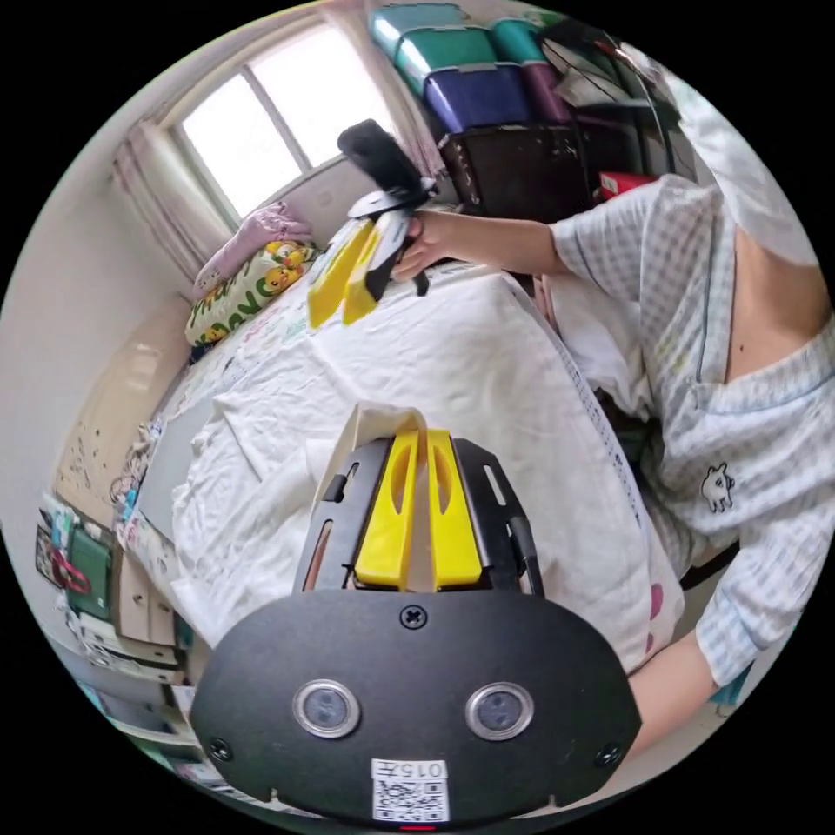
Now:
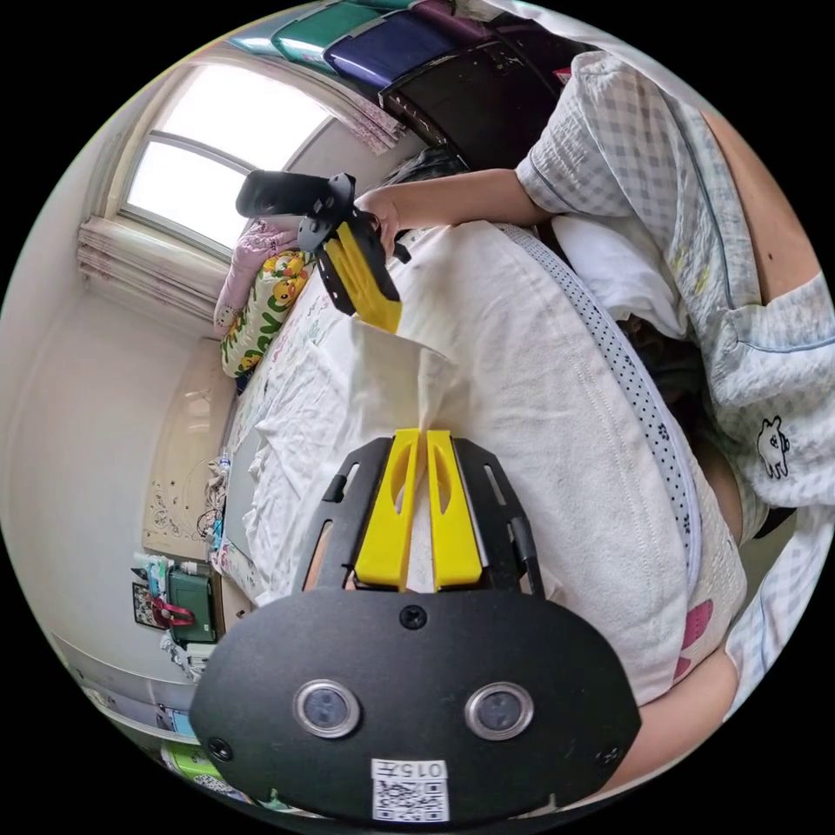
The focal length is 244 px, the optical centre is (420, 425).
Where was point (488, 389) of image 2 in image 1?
[495, 408]
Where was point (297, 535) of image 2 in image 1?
[247, 517]
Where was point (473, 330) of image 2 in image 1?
[487, 364]
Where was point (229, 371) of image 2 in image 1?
[190, 337]
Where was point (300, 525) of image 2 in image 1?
[254, 508]
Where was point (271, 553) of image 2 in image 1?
[203, 535]
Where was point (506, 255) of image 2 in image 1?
[518, 318]
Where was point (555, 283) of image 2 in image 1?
[554, 348]
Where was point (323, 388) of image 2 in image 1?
[312, 377]
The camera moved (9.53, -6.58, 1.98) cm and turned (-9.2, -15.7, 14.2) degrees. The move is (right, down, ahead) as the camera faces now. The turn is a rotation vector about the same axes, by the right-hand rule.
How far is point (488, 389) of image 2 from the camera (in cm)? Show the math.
Match in image 1: (495, 408)
Lens distortion: small
Corrected for the turn = (495, 408) rotated by (9.2, 15.7, -14.2) degrees = (567, 332)
Disparity in x = 567 - 488 = 79 px
Pixels from centre = 567 - 420 = 147 px
Depth = (focal length · move right - pixels from centre · move ahead) / disparity = (244 · 9.53 - 147 · 1.98) / 79 = (2325.32 - 291.06) / 79 = 2034.26 / 79 = 25.8 cm
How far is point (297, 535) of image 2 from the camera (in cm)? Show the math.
Match in image 1: (247, 517)
Lens distortion: too large to triangulate
Estimated depth ≈ 46.0 cm
